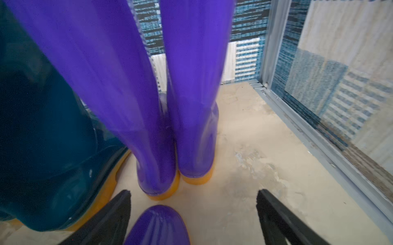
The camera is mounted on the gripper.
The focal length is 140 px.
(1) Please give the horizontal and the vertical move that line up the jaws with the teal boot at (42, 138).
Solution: 161 mm to the left / 8 mm up.
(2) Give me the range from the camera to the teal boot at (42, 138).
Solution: 145 mm.
